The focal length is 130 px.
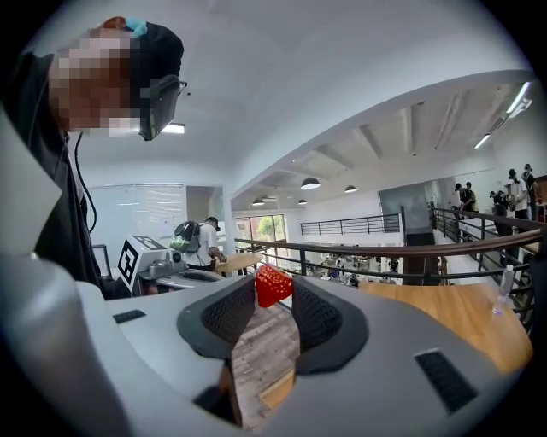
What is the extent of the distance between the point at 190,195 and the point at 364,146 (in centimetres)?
501.4

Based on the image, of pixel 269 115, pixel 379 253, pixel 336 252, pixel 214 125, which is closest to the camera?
pixel 379 253

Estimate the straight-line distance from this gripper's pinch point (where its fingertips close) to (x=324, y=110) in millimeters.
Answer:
1347

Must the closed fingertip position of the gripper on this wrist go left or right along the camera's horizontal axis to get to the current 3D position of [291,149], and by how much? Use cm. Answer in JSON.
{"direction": "right", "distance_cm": 19.8}

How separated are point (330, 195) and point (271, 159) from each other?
5.022m

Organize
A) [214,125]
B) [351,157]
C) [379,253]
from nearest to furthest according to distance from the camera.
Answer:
[379,253] → [214,125] → [351,157]

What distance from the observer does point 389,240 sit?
385.1cm

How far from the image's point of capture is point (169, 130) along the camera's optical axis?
48.04 inches

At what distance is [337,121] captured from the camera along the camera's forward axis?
0.814m

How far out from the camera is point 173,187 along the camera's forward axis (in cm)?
219.9

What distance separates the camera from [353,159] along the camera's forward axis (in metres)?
3.950

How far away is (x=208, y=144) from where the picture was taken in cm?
253.2

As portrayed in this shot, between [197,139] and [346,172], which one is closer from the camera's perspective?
[197,139]

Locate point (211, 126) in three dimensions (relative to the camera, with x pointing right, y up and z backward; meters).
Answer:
(-1.211, 1.831, -2.112)

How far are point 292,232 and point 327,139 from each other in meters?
6.463

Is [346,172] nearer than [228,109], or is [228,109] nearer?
[228,109]

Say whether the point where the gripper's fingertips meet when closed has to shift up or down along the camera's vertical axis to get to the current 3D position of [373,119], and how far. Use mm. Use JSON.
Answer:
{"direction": "up", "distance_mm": 806}

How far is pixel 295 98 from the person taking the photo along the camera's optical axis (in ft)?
3.747

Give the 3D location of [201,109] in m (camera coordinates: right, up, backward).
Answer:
(-1.237, 1.899, -1.682)

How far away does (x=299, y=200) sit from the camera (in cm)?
681.4

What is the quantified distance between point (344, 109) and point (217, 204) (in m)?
2.877

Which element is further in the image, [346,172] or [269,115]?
[346,172]

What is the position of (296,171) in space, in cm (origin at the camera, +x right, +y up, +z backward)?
(84.4, 175.4, -453.0)

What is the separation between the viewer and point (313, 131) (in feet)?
3.353

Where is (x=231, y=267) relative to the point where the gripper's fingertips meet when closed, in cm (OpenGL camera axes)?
(-56.5, -61.2, -157.5)

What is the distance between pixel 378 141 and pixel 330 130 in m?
3.753

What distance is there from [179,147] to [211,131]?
2.544 feet
